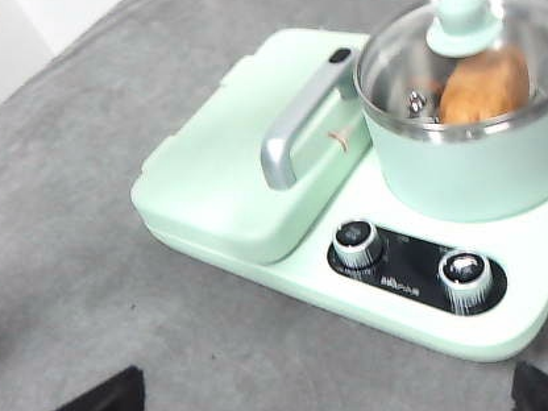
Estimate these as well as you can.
For the TCP to aim directly at the lid @ <406, 62>, the required in-plane correction is 0.058 metres to the right and 0.037 metres up.
In the wrist camera view, aligning the jaws with the chrome handle @ <333, 73> takes a move of 0.005 metres to the right and 0.027 metres up.
Measured against the claw, the pot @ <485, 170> lies right.
In the pointing direction, the distance still to close between the jaws and the pot is 0.272 metres.
